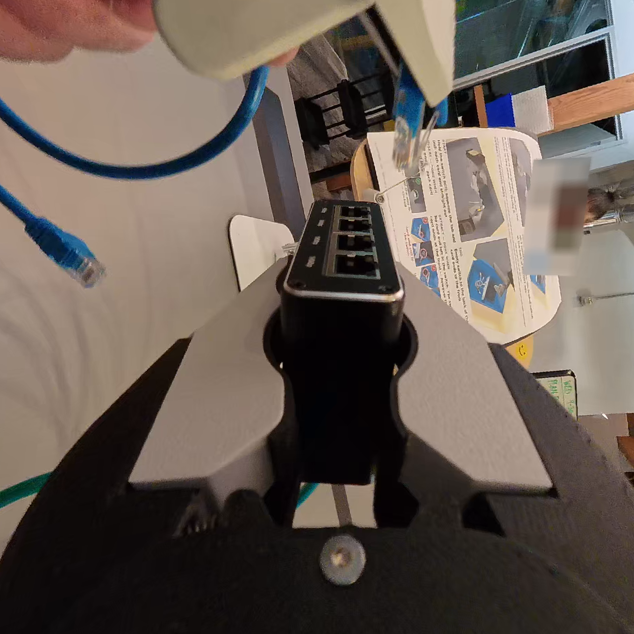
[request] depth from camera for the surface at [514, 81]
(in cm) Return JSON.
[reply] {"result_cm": 344.6}
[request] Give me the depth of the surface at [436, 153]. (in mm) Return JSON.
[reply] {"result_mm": 437}
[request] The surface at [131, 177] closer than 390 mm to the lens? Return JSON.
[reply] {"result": true}
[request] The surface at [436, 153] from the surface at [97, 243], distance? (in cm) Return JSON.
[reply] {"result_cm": 36.9}
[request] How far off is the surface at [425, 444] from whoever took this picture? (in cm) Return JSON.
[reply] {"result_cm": 6.8}
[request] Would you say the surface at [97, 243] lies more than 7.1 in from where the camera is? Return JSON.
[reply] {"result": true}
